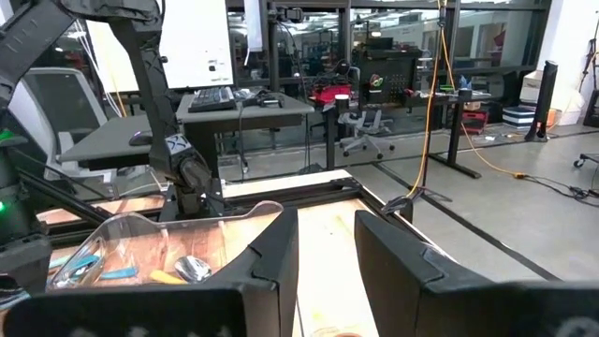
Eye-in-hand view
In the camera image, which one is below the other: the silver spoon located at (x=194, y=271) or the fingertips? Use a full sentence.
The silver spoon located at (x=194, y=271) appears below the fingertips in the camera image.
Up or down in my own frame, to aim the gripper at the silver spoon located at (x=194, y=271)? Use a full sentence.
To aim directly at the silver spoon located at (x=194, y=271), the end effector must shift, in its own frame, down.
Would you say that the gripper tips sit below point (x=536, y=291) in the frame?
No.
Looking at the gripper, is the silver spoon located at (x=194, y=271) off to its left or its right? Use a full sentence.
Measured against the claw, the silver spoon located at (x=194, y=271) lies left.
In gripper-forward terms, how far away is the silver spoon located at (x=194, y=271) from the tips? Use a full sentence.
Counting only the direction the gripper points, the silver spoon located at (x=194, y=271) is ahead of the jaw tips by 11.0 in.
